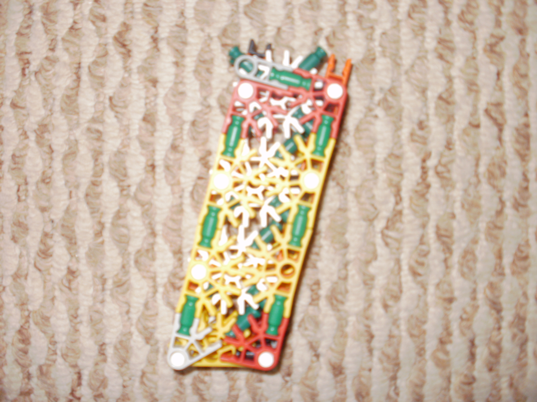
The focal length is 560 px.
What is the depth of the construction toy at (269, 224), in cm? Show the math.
Opposite edges: (288, 50), (221, 366)
Real size ~ 13.8 cm
Size in the image = sqrt((288 - 221)**2 + (366 - 50)**2) = 323 px
Distance from the camera = focal length * real size / size in the image = 560 * 13.8 / 323 = 23.9 cm
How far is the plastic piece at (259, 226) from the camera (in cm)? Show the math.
Opposite edges: (288, 50), (224, 366)
Real size ~ 13.8 cm
Size in the image = sqrt((288 - 224)**2 + (366 - 50)**2) = 322 px
Distance from the camera = focal length * real size / size in the image = 560 * 13.8 / 322 = 24.0 cm
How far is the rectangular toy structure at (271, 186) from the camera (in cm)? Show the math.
Opposite edges: (287, 49), (221, 366)
Real size ~ 13.8 cm
Size in the image = sqrt((287 - 221)**2 + (366 - 49)**2) = 324 px
Distance from the camera = focal length * real size / size in the image = 560 * 13.8 / 324 = 23.9 cm
